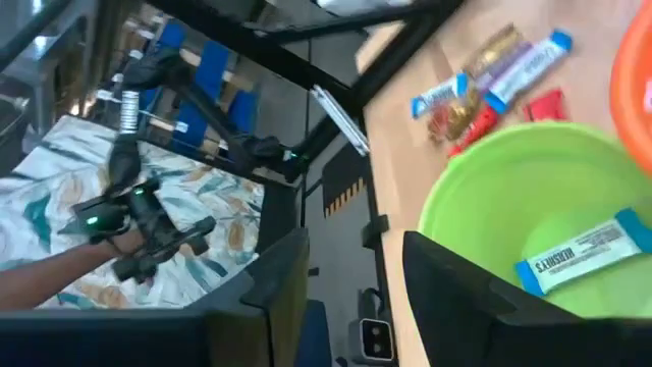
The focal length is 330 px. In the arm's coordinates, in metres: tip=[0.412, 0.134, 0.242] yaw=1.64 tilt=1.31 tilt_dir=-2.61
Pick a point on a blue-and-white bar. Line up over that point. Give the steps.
Blue-and-white bar: at (581, 256)
Spot straight below the gripper: right of the image
Offset right in the image: about -0.015 m
Offset up in the image: about 0.061 m
Image right, in the arm's axes = (cos(yaw), sin(yaw)) = (cos(1.64), sin(1.64)) = (-0.069, 0.998)
Image up, in the arm's axes = (-sin(yaw), cos(yaw)) = (-0.998, -0.069)
Move = offset right * image right + offset up * image up = -0.015 * (-0.069, 0.998) + 0.061 * (-0.998, -0.069) = (-0.060, -0.019) m
Target = tip + move = (0.412, 0.134) + (-0.060, -0.019) = (0.352, 0.115) m
Distance to move = sqrt((-0.060)^2 + (-0.019)^2) = 0.063 m
Already lined up (within 0.02 m)? 0.063 >= 0.02, so no
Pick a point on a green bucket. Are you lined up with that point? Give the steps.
Green bucket: at (530, 194)
Spot straight below the gripper: right of the image
Offset right in the image: about -0.016 m
Offset up in the image: about 0.107 m
Image right, in the arm's axes = (cos(yaw), sin(yaw)) = (cos(1.64), sin(1.64)) = (-0.069, 0.998)
Image up, in the arm's axes = (-sin(yaw), cos(yaw)) = (-0.998, -0.069)
Move = offset right * image right + offset up * image up = -0.016 * (-0.069, 0.998) + 0.107 * (-0.998, -0.069) = (-0.106, -0.023) m
Target = tip + move = (0.412, 0.134) + (-0.106, -0.023) = (0.306, 0.111) m
Distance to move = sqrt((-0.106)^2 + (-0.023)^2) = 0.108 m
Lined up (within 0.02 m)? 0.108 >= 0.02, so no
